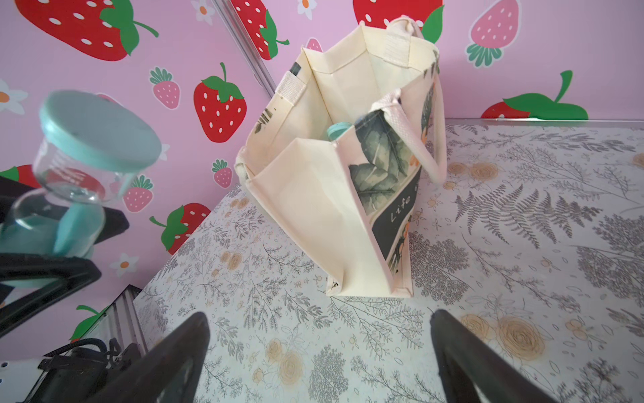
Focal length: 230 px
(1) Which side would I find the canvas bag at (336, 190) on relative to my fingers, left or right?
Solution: right
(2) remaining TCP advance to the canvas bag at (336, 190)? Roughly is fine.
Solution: The canvas bag at (336, 190) is 5 inches ahead.
